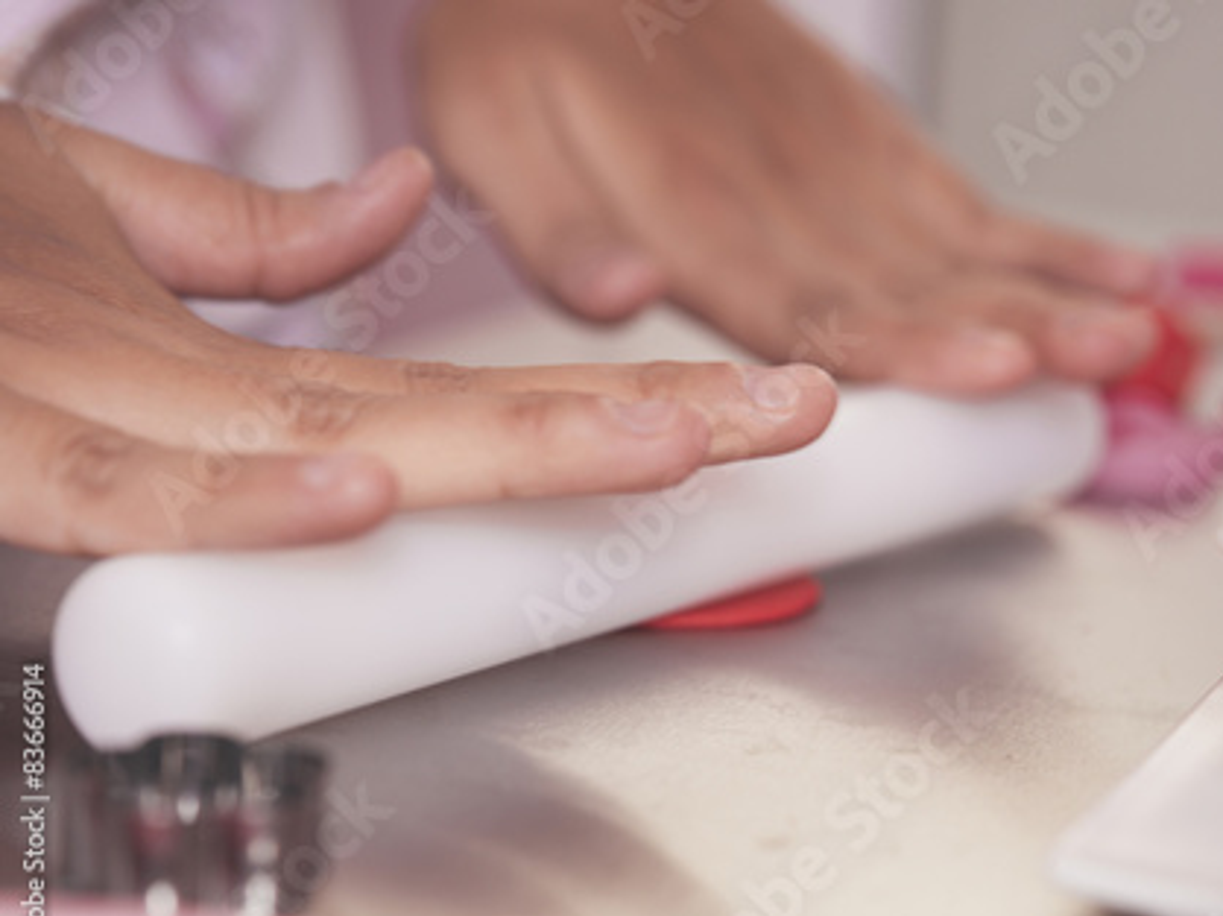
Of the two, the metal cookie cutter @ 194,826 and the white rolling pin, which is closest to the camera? metal cookie cutter
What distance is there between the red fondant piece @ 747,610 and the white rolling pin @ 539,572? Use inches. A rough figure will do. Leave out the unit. 2
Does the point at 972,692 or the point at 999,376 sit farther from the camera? point at 999,376
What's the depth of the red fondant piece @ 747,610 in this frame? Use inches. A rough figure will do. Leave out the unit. 18
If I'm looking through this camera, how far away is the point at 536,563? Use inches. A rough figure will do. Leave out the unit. 16
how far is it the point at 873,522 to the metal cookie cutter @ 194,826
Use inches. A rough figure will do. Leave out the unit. 7
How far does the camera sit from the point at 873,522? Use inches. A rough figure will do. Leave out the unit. 19
